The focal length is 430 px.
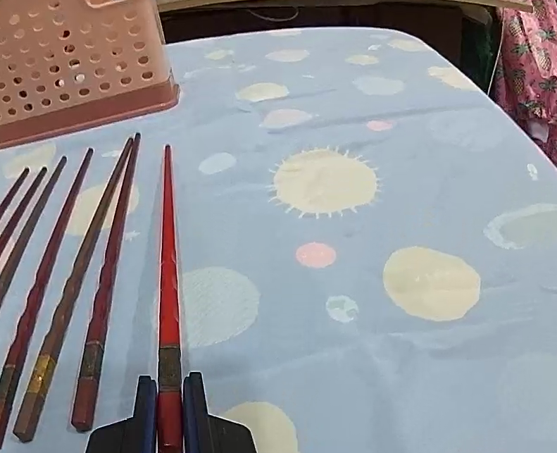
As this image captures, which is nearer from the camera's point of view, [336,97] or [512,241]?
[512,241]

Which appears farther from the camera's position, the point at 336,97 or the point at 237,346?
the point at 336,97

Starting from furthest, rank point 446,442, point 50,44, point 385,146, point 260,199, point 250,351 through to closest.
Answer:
point 50,44, point 385,146, point 260,199, point 250,351, point 446,442

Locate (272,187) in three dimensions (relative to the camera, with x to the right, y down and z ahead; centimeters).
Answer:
(-0.3, -2.3, 25.5)

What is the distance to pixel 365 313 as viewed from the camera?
180 mm

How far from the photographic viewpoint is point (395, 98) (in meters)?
0.346

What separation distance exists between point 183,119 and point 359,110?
0.457 ft

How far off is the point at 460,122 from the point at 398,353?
217 millimetres

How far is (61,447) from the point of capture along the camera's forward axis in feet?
0.442

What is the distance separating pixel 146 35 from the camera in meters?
0.329

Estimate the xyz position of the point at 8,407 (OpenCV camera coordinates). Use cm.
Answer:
(-11.0, 7.4, 14.4)

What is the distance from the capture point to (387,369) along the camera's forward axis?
15.8 centimetres

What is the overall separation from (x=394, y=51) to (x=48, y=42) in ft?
1.156

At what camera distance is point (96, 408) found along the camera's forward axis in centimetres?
14.8

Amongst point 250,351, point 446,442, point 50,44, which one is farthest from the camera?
point 50,44

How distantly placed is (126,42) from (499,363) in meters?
0.341

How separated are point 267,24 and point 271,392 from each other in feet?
2.628

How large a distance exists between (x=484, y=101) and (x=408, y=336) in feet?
0.888

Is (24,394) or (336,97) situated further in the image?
(336,97)

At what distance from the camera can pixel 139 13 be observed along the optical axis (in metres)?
0.316

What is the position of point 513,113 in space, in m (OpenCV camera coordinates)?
(0.549, -0.265, 0.874)

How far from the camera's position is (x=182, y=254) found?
0.707ft

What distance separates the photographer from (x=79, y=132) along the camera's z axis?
349 mm
